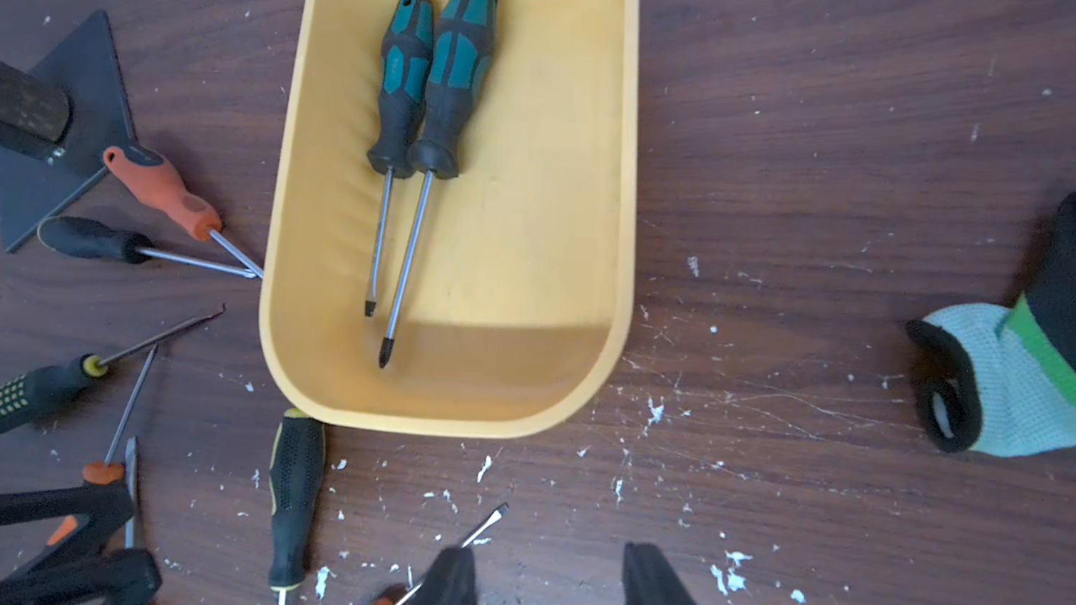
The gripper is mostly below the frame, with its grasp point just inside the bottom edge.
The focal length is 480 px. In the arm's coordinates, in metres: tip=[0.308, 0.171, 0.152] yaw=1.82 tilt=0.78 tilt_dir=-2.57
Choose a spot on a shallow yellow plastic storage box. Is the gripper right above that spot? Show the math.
Shallow yellow plastic storage box: pixel (517, 309)
Where the gripper would land: (630, 502)
Gap right in the picture ≈ -0.053 m
Gap up in the picture ≈ 0.088 m
Picture right, in the arm's axes = (cos(yaw), sin(yaw)) = (cos(1.82), sin(1.82)) = (-0.247, 0.969)
Picture up, in the arm's axes = (-sin(yaw), cos(yaw)) = (-0.969, -0.247)
Move = gap right · picture right + gap up · picture up = -0.053 · (-0.247, 0.969) + 0.088 · (-0.969, -0.247) = (-0.072, -0.073) m
Target = tip + move = (0.308, 0.171) + (-0.072, -0.073) = (0.236, 0.098) m
Distance to move = √((-0.072)² + (-0.073)²) = 0.103 m
Lined up (within 0.02 m)? 0.103 ≥ 0.02, so no
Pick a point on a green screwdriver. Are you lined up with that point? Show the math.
Green screwdriver: pixel (408, 42)
Where the gripper would land: (630, 502)
Gap right in the picture ≈ -0.104 m
Gap up in the picture ≈ 0.221 m
Picture right, in the arm's axes = (cos(yaw), sin(yaw)) = (cos(1.82), sin(1.82)) = (-0.247, 0.969)
Picture up, in the arm's axes = (-sin(yaw), cos(yaw)) = (-0.969, -0.247)
Move = gap right · picture right + gap up · picture up = -0.104 · (-0.247, 0.969) + 0.221 · (-0.969, -0.247) = (-0.188, -0.155) m
Target = tip + move = (0.308, 0.171) + (-0.188, -0.155) = (0.120, 0.016) m
Distance to move = √((-0.188)² + (-0.155)²) = 0.244 m
Lined up (within 0.02 m)? 0.244 ≥ 0.02, so no
